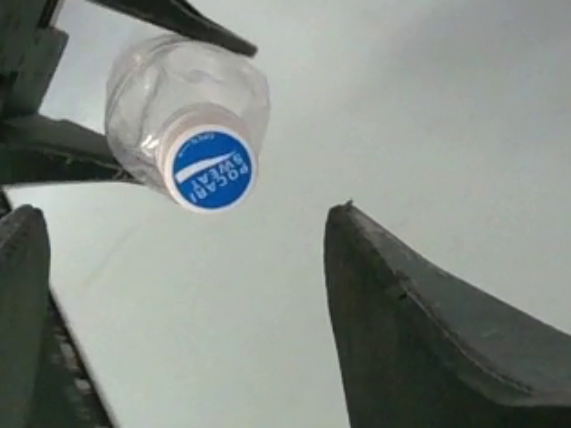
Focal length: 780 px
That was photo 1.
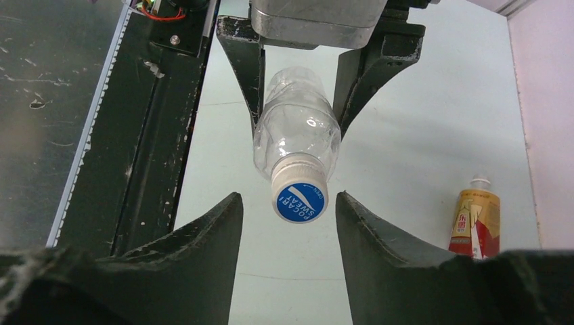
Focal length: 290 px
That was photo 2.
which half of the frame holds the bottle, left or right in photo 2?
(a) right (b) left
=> (a)
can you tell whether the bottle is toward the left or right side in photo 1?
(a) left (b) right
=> (a)
